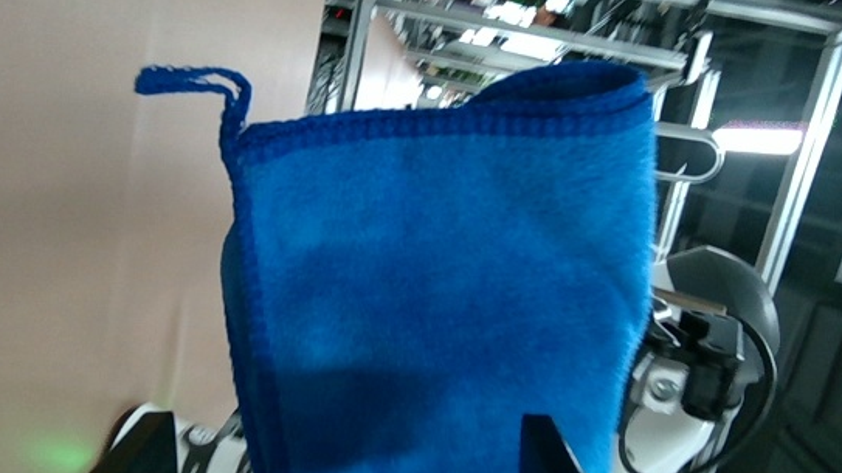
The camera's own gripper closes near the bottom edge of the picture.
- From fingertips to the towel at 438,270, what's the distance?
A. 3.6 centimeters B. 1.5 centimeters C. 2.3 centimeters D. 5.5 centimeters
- D.
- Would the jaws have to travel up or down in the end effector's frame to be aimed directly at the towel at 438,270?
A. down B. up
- B.
